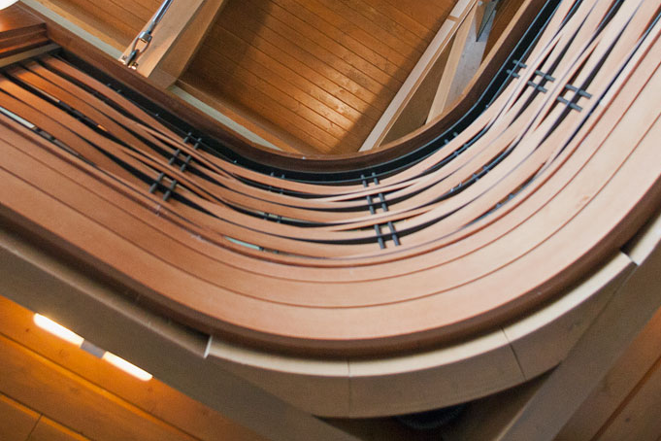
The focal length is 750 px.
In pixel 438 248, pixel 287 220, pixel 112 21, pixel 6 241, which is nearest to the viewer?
pixel 6 241

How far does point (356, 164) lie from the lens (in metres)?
3.33

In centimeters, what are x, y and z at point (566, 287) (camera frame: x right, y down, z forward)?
(55, 14, 179)

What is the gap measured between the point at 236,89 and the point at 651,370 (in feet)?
13.0

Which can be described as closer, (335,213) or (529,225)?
(529,225)

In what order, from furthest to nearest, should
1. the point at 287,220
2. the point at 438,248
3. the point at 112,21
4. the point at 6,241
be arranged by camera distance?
the point at 112,21 > the point at 287,220 > the point at 438,248 > the point at 6,241

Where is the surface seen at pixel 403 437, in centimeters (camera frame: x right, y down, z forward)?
(19, 54, 204)

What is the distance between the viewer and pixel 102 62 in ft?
10.2

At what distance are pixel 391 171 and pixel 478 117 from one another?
0.44m

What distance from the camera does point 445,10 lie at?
17.4ft

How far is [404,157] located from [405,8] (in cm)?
243

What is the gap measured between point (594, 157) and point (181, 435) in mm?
1459

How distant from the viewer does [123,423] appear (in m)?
2.38

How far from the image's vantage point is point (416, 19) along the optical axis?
5349 mm

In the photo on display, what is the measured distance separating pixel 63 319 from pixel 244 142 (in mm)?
1569

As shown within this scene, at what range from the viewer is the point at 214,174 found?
2.81 m

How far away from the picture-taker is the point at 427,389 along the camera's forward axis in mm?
1831

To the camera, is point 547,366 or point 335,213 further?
point 335,213

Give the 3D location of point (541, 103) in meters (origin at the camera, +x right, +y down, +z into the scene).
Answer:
(0.71, -0.40, 2.50)

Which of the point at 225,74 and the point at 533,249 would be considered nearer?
the point at 533,249

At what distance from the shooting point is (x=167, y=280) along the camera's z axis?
1.82 metres

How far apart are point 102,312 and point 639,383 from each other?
5.16 feet

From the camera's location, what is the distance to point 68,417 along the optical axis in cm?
240
